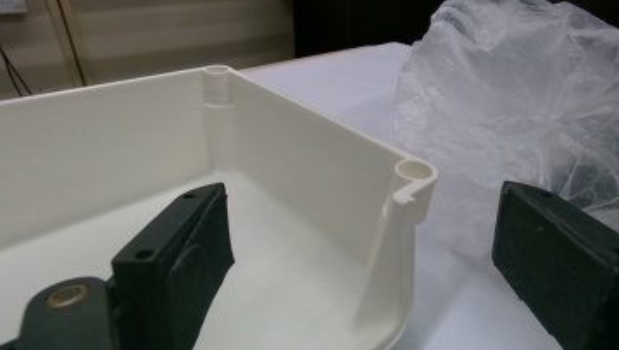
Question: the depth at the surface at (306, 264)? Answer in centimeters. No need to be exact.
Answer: The depth of the surface at (306, 264) is 22 cm.

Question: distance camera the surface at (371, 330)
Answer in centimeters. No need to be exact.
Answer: Seen from the camera, the surface at (371, 330) lies at a depth of 17 cm.

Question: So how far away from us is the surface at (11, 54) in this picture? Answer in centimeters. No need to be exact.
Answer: The camera sees the surface at (11, 54) at a depth of 122 cm.

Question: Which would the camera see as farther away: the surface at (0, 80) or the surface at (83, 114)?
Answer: Of the surface at (0, 80) and the surface at (83, 114), the one sitting further away is the surface at (0, 80).

